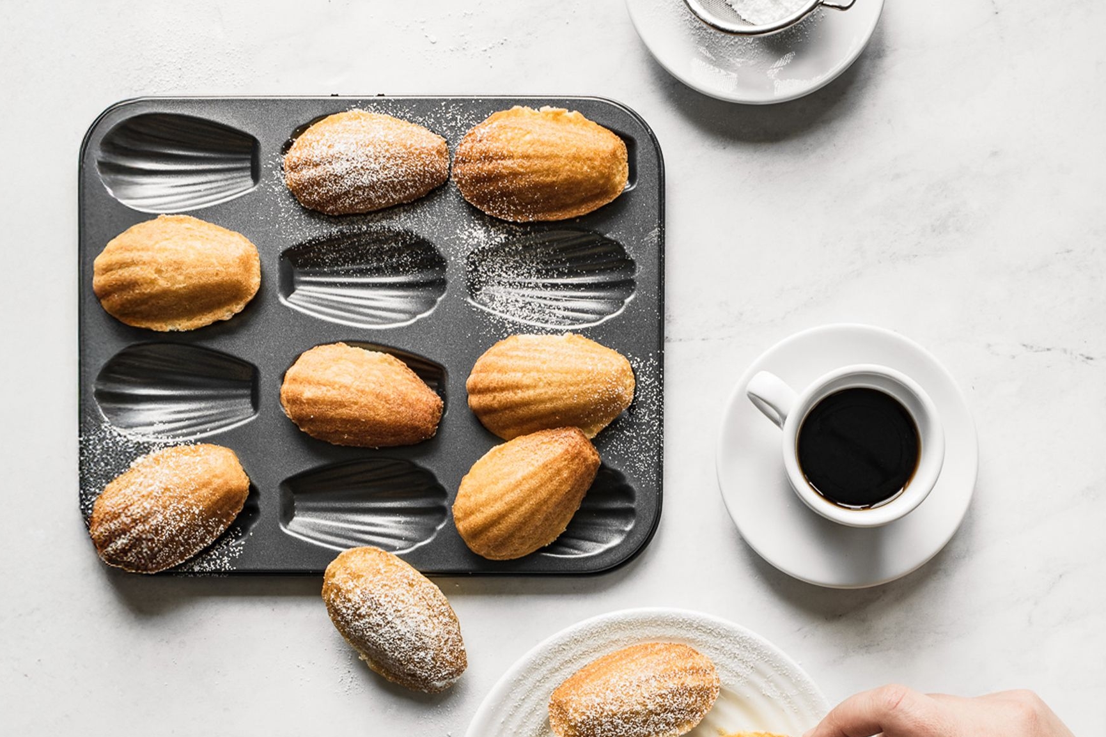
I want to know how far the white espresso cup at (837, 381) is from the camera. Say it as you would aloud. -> six hundred fifty-eight millimetres
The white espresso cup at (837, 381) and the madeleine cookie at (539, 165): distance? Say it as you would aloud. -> one hundred sixty-two millimetres
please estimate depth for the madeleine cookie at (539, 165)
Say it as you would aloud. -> six hundred seventy millimetres
